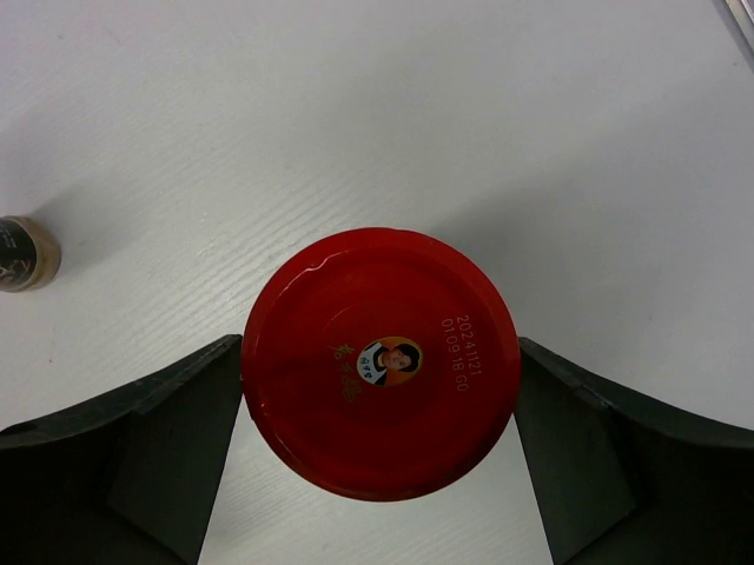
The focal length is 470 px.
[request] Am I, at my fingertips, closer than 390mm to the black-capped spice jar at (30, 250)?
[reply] Yes.
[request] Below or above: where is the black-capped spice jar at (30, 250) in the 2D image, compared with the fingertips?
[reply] Above.
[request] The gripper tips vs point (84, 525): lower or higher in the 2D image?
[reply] Higher.
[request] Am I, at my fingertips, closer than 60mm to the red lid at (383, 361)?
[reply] Yes.
